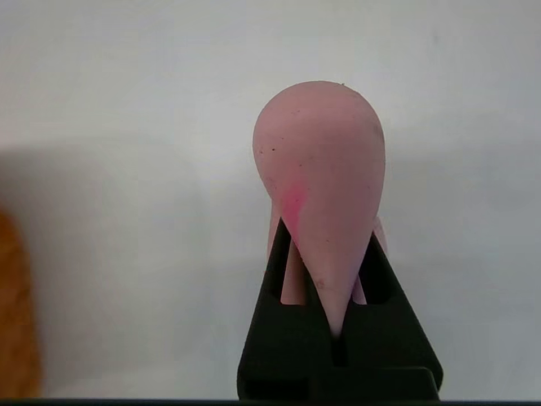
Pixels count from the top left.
Query: The spot at <537, 26> is how far from the camera (inches)?
Result: Roughly 7.7 inches from the viewpoint.
Query: What's the 3D distance the spot at <19, 92> to the spot at <130, 109> (inches)?
Result: It comes to 2.8 inches.
Query: Range to the spot at <522, 27> (inches)?
Result: I'd say 7.8 inches.
